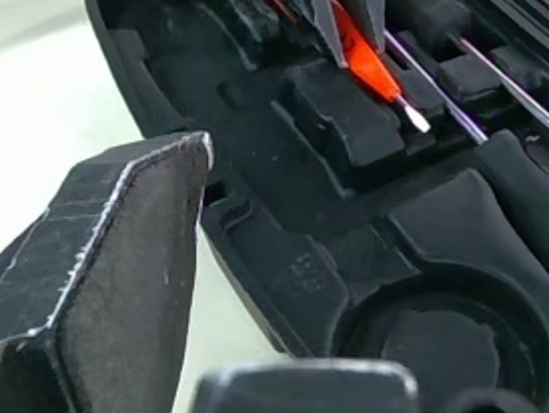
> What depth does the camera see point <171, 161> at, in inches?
3.6 in.
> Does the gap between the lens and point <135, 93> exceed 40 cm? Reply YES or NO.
NO.
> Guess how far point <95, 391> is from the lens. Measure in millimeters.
68 mm.
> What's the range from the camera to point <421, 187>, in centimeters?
25.6 cm.
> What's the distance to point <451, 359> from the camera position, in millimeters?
212 mm.
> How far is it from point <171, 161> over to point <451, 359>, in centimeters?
14.1 cm.
